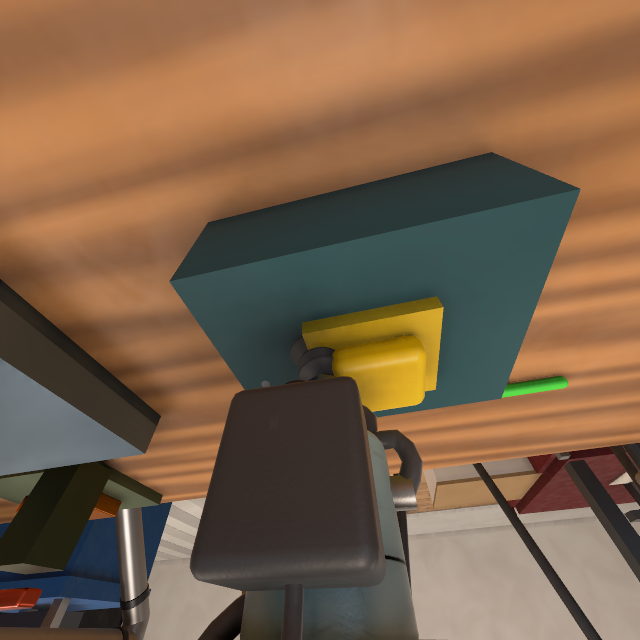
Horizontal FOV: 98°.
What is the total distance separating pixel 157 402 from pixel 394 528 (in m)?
0.242

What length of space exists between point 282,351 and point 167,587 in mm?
6105

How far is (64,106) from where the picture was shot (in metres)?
0.111

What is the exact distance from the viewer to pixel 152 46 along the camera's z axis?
10.1 cm

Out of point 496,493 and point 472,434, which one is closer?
point 472,434

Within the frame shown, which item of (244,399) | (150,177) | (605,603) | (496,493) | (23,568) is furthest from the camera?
(605,603)

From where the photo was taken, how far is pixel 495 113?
118mm

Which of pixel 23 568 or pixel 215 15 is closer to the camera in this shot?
pixel 215 15

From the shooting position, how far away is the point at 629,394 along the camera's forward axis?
10.70 inches

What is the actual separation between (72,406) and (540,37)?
0.308 metres

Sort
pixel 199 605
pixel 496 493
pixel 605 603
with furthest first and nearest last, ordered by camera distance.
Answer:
pixel 199 605 → pixel 605 603 → pixel 496 493

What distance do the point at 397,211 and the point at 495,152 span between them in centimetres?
6.8

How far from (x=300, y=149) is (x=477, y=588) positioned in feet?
16.999

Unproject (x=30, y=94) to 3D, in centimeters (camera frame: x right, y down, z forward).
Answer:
(-11.2, -8.7, 10.8)

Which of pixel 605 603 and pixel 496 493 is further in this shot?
pixel 605 603

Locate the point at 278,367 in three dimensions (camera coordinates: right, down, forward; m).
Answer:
(-0.020, 0.023, 0.137)

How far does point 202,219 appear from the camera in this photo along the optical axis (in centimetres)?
14.3

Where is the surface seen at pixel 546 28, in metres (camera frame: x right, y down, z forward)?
(0.083, -0.107, 0.102)

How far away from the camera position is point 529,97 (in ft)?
0.378

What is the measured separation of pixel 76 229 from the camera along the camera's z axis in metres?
0.143

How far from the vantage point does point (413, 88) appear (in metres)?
0.112

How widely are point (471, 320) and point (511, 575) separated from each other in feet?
17.067

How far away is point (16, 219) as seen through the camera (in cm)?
13.9
